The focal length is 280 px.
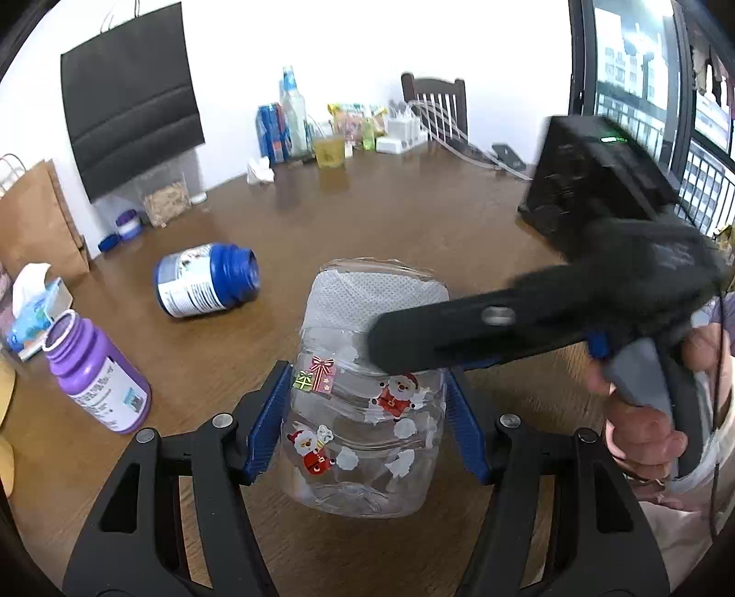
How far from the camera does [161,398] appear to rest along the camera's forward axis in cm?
17.9

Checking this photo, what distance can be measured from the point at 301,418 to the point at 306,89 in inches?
31.88

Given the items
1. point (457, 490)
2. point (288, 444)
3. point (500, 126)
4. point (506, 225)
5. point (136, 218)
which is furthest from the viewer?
point (500, 126)

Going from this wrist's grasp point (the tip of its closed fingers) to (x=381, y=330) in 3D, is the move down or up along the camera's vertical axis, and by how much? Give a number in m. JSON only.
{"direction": "up", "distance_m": 0.024}

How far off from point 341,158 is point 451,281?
43.7cm

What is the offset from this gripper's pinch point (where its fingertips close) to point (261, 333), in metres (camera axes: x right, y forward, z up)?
(-0.091, 0.103, 0.000)

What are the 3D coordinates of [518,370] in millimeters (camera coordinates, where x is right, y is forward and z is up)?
(118, 190, -60)

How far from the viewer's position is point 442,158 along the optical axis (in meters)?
0.63

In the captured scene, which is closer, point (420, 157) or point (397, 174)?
point (397, 174)

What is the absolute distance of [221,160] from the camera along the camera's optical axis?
0.57 metres

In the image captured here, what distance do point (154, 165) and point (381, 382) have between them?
1.716 feet

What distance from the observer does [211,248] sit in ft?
0.74

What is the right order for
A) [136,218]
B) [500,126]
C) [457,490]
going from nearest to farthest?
1. [457,490]
2. [136,218]
3. [500,126]

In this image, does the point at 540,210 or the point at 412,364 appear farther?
the point at 540,210

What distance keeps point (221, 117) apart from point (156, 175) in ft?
0.76

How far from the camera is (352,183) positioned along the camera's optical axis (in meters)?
0.49

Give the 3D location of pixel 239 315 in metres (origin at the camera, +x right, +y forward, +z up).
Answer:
(-0.121, 0.251, -0.021)

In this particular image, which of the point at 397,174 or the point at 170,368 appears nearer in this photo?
the point at 170,368

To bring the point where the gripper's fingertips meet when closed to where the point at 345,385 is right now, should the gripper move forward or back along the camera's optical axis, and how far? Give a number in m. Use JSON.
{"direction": "back", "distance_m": 0.034}

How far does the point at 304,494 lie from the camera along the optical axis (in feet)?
0.27

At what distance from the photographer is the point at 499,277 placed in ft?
0.90

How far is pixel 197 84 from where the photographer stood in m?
0.42

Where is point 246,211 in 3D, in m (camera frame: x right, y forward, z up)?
(-0.202, 0.435, 0.138)

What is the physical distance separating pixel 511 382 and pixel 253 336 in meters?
0.21

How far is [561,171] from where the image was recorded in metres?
0.11

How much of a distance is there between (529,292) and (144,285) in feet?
1.38

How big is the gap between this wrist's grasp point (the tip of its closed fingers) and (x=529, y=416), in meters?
0.13
